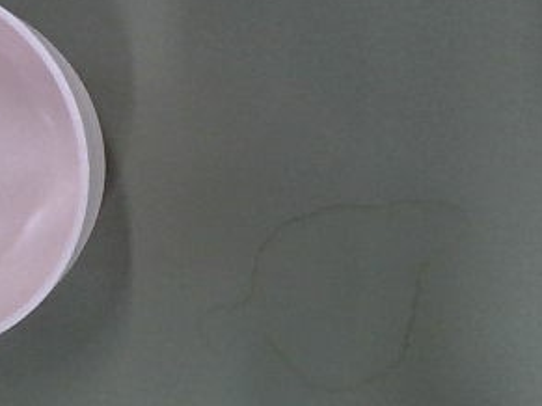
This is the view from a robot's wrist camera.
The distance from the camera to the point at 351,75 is 309 millimeters.
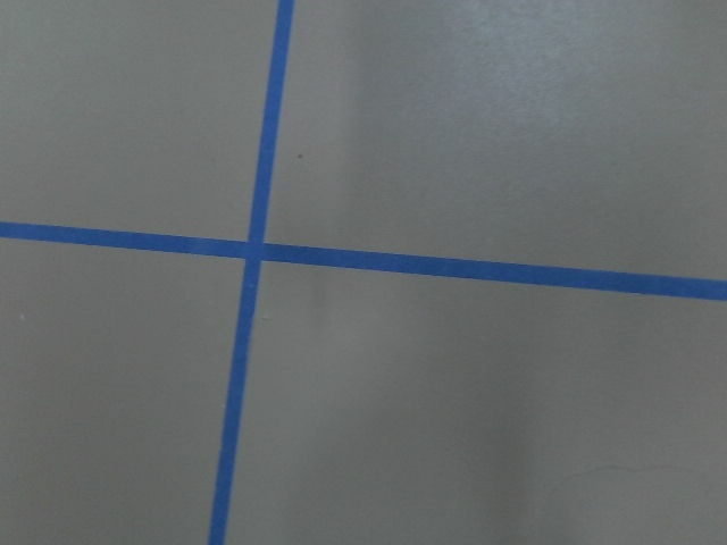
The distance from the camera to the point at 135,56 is 331 millimeters.
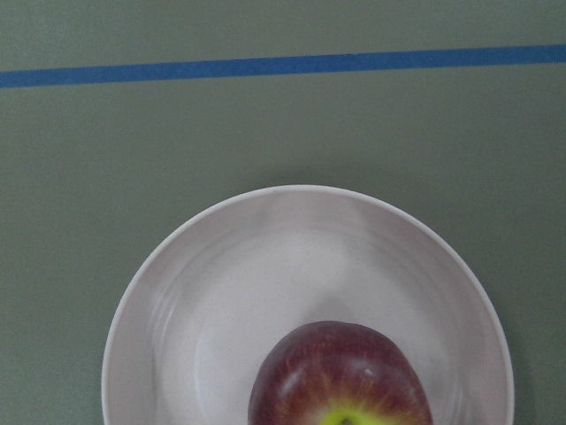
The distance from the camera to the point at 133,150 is 237 millimeters.
